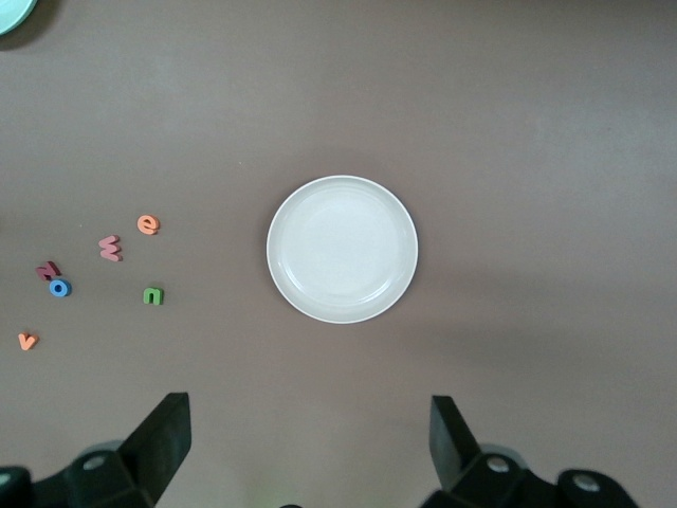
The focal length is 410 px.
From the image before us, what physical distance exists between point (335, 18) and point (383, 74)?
88mm

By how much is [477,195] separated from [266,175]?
282mm

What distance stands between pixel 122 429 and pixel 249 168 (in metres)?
0.451

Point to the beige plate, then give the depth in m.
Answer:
(341,250), 0.556 m

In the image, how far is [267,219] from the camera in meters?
0.555

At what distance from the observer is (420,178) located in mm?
539

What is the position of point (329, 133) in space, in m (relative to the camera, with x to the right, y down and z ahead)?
(-0.015, -0.157, 0.529)

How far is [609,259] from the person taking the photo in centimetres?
55.7

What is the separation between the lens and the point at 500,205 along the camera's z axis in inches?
21.45

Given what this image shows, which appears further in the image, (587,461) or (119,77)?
(587,461)

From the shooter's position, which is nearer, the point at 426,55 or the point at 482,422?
the point at 426,55

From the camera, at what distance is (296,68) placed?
51.2 cm

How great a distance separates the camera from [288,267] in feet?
1.835

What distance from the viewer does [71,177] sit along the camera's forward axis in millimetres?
547

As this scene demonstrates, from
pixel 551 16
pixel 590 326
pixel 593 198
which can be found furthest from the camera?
pixel 590 326

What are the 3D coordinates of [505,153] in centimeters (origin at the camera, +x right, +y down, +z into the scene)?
(21.3, -13.2, 53.0)

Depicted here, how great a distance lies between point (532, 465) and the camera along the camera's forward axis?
2.056 feet

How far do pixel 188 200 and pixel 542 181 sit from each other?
471 millimetres
